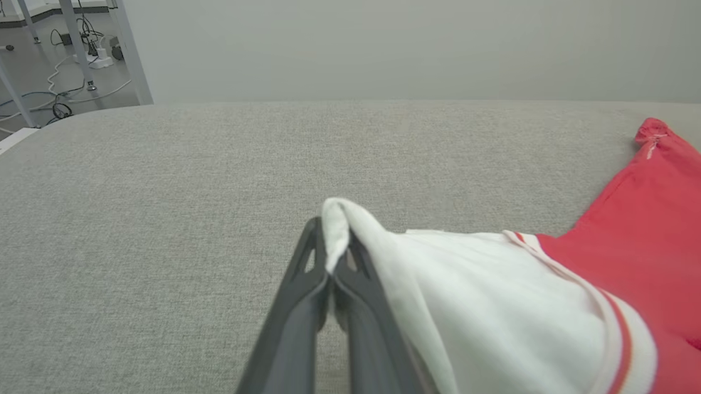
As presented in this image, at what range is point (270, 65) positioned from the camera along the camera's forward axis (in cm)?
63.2

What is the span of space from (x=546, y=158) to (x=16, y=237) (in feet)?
1.415

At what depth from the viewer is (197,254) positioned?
217 millimetres

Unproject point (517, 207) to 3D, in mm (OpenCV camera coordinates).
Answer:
(123, 7, 267)

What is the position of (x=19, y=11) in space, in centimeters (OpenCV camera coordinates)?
(-200.3, -114.0, 187.2)

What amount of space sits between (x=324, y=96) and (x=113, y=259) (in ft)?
1.725

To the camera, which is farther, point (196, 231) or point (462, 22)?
point (462, 22)

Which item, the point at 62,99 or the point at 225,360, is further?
the point at 62,99

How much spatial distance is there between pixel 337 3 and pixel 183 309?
550 millimetres

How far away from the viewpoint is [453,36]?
622 millimetres

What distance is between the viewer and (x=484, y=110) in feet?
1.361

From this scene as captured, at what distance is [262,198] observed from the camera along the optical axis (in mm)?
261

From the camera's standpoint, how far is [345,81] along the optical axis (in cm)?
66.0

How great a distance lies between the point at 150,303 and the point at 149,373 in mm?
42

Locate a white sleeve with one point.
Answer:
(502, 330)

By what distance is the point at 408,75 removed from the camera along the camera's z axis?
66.0 cm

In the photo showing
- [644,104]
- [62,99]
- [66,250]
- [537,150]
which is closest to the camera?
[66,250]

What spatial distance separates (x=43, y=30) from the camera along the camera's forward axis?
1.935 metres
